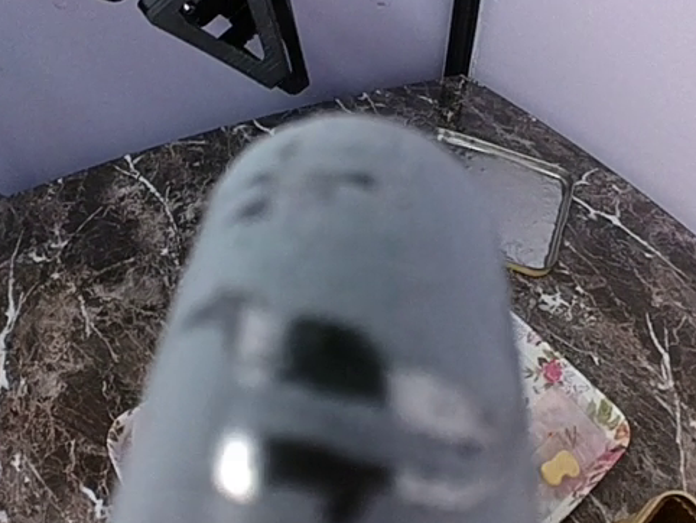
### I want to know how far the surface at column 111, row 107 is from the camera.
~52.5 cm

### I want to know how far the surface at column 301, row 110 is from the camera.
~61.5 cm

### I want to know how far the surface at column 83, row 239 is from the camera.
~42.3 cm

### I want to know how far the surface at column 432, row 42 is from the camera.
~71.6 cm

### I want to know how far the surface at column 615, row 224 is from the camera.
~47.3 cm

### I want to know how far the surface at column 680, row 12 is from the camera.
~41.6 cm

